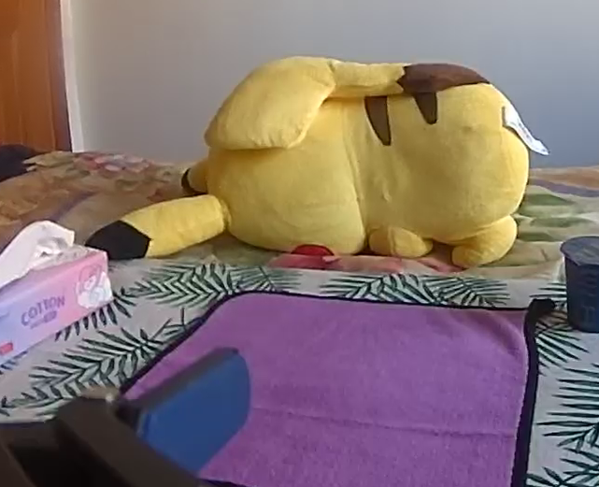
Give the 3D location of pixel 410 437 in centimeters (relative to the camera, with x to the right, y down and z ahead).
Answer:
(6.7, 12.5, 42.8)

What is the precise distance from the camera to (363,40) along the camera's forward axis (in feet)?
5.831

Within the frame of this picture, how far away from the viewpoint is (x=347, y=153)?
0.783 meters

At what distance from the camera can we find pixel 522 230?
816 mm

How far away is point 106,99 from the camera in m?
2.116

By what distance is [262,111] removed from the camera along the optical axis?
30.44 inches

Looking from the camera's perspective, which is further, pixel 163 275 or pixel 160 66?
pixel 160 66

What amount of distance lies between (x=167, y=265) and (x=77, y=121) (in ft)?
5.174

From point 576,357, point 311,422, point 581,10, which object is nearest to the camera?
point 311,422

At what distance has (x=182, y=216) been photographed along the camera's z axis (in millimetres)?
793

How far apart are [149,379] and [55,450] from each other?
0.437 metres

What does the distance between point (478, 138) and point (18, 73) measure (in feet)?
5.220

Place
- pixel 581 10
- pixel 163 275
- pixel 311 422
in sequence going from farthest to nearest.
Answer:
pixel 581 10 > pixel 163 275 > pixel 311 422

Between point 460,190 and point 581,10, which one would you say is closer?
point 460,190

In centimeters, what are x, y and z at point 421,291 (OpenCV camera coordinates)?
(11.4, 4.5, 64.3)

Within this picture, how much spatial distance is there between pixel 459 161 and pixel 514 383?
32.4 cm

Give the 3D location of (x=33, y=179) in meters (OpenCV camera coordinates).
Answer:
(-0.429, -0.091, 1.042)

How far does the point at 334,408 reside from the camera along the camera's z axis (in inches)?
18.41

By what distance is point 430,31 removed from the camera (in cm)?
170.6

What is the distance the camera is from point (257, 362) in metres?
0.536

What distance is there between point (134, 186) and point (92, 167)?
0.120 m

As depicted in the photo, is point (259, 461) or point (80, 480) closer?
point (80, 480)

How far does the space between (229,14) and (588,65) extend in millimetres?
994
